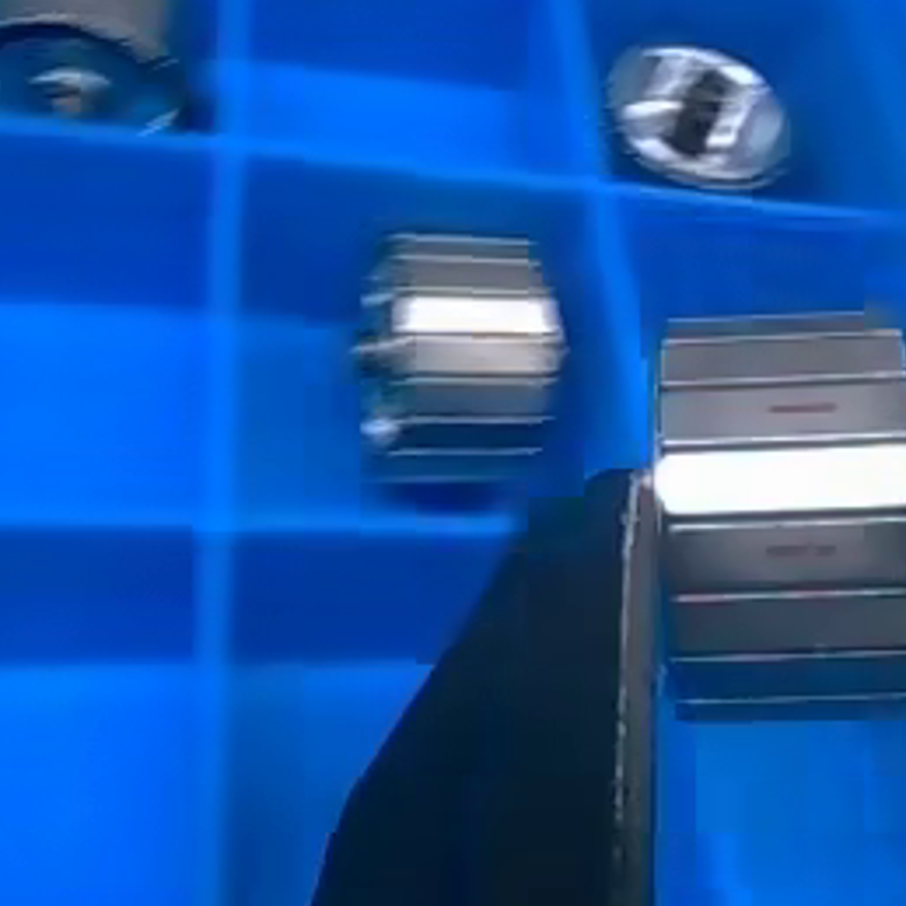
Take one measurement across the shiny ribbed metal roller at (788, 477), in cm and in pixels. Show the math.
Real span ≈ 3.1 cm
Edge pixels: (782, 320), (798, 701)
Span in the image = sqrt((798 - 782)^2 + (701 - 320)^2) = 381 px
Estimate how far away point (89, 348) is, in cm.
18.9
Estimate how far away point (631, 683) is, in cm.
7.3
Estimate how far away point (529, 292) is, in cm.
18.1
